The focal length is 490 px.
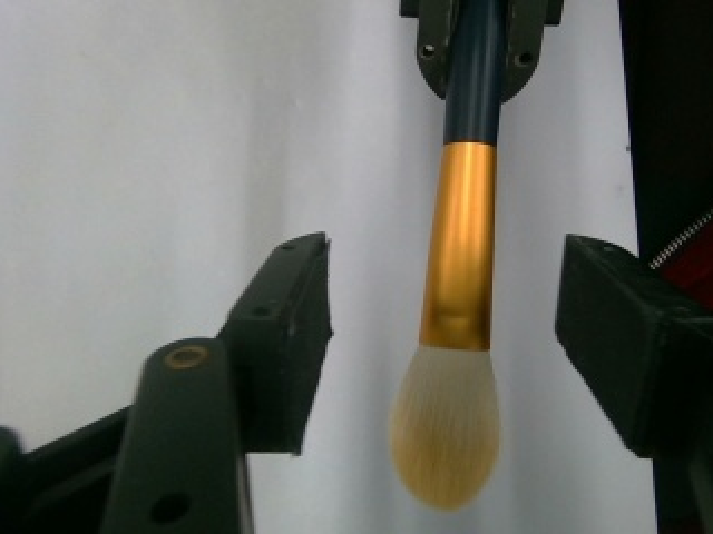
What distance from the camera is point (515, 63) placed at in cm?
11.9

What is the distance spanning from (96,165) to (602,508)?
249 mm

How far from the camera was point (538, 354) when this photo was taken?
0.662ft

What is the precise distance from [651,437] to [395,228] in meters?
0.139

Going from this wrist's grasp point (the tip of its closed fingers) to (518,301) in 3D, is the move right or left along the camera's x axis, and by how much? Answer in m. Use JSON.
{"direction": "right", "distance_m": 0.050}

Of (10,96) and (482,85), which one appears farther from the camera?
(10,96)

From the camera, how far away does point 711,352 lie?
0.066 meters

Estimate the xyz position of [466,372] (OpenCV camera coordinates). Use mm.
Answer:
(25, 24, 109)

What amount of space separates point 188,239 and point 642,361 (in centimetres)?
16.5

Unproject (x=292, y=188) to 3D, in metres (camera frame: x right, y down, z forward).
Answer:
(-0.025, -0.032, 0.198)

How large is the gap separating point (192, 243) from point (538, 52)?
5.49 inches

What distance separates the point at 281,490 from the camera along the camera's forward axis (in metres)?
0.188

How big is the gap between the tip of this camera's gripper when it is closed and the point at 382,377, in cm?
9.5

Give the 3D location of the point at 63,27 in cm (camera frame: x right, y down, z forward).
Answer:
(-11.2, -9.2, 19.5)

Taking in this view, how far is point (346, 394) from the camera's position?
193 millimetres

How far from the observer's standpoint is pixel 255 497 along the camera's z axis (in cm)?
18.7

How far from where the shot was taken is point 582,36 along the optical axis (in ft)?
0.707

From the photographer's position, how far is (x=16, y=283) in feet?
0.609

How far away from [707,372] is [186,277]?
0.171m

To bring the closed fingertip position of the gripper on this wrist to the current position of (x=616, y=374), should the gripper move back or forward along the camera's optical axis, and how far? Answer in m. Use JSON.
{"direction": "back", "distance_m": 0.032}

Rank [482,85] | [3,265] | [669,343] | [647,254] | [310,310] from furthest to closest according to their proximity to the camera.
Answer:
[647,254]
[3,265]
[482,85]
[310,310]
[669,343]

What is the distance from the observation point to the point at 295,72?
202 mm

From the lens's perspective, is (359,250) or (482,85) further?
(359,250)

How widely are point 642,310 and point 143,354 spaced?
0.564ft

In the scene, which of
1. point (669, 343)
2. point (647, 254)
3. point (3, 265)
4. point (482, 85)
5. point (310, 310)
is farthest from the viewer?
point (647, 254)

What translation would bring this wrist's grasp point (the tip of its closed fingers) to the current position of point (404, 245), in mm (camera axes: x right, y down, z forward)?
(1, -11, 90)
